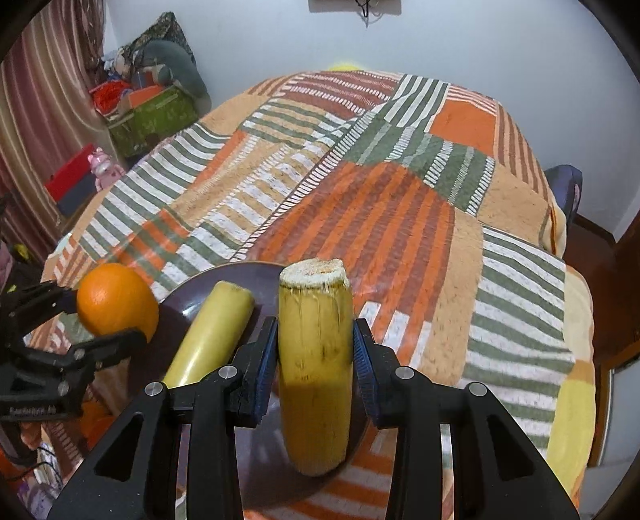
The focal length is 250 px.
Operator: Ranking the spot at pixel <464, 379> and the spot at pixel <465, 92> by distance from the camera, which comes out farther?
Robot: the spot at pixel <465, 92>
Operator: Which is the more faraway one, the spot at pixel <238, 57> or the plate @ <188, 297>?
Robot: the spot at pixel <238, 57>
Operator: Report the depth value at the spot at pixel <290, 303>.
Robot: 10.0 centimeters
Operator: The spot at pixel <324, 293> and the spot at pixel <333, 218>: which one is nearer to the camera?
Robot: the spot at pixel <324, 293>
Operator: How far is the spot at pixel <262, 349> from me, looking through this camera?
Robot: 9.0 centimeters
